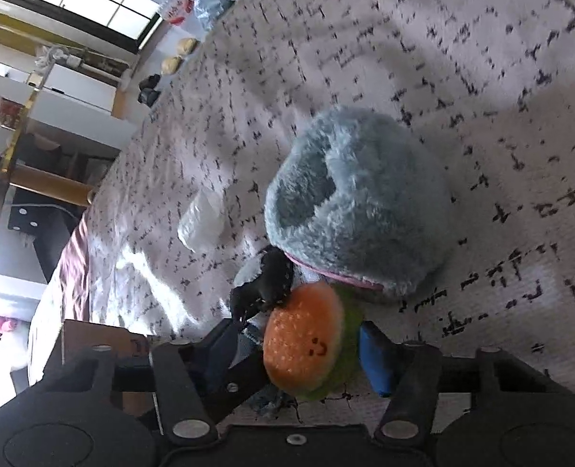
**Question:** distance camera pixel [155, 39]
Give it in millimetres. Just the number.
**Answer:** 2470

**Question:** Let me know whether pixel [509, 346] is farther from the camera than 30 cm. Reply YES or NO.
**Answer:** NO

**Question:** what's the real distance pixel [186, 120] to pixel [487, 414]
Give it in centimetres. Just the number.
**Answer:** 43.9

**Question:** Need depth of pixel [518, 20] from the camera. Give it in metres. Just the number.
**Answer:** 0.140

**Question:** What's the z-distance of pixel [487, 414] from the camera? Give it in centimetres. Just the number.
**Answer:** 5.4

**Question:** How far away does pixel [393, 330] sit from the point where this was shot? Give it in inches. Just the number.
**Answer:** 6.3

